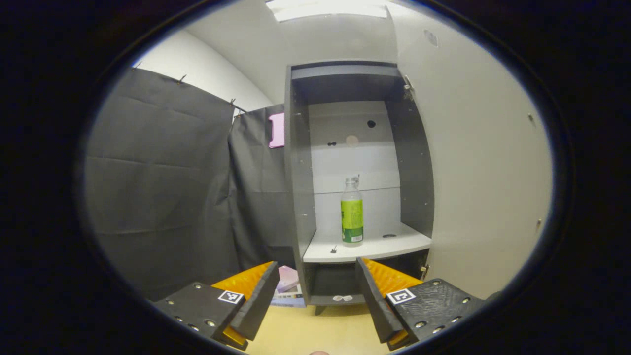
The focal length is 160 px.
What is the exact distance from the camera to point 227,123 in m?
1.15

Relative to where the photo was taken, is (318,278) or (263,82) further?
(263,82)

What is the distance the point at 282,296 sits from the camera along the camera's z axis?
48.6 centimetres

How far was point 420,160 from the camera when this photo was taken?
41.0cm

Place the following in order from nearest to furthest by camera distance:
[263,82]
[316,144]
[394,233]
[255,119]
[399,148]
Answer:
[394,233] → [399,148] → [316,144] → [255,119] → [263,82]

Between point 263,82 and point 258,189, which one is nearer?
point 258,189

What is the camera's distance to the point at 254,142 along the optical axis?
3.796 ft

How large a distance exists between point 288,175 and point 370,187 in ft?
1.32

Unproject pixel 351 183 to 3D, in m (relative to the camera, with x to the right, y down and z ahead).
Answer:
(0.106, 0.013, 0.440)

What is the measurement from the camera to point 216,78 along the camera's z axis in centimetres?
125.2

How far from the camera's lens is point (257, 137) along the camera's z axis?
116.4 cm

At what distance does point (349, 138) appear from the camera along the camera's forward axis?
65.9cm

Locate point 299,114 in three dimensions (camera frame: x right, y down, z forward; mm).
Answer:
(-49, -249, 490)

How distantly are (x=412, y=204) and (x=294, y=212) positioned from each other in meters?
0.42

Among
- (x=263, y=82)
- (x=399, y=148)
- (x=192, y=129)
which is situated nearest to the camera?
(x=399, y=148)

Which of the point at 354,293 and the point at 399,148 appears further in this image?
the point at 399,148

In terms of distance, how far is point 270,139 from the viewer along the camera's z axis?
45.49 inches

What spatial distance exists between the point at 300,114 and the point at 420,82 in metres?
0.41

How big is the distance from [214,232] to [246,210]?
1.000ft

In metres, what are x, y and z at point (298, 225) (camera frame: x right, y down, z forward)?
(-0.040, 0.130, 0.380)

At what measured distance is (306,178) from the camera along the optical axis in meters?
0.53

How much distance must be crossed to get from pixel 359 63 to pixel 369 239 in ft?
2.26

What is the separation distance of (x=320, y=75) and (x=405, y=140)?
1.303ft
